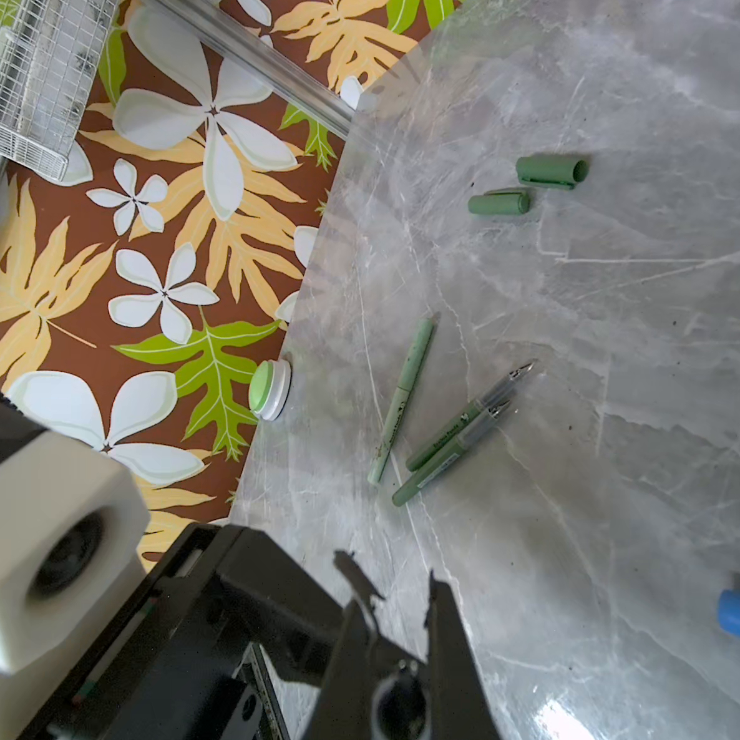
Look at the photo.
Question: The distance from the gripper fingertips to the dark green pen seen at (x=459, y=445) is what? Round it. Tell me briefly.
Answer: Something like 19 centimetres.

Question: Give the along-axis distance from the fingertip plane to the pale green pen seen at (x=417, y=352). Round it. Tell me briefly.
Answer: Estimated 26 centimetres.

Question: So is the pale green pen seen at (x=417, y=352) left of the fingers, or right of them? Tell me briefly.
Answer: Right!

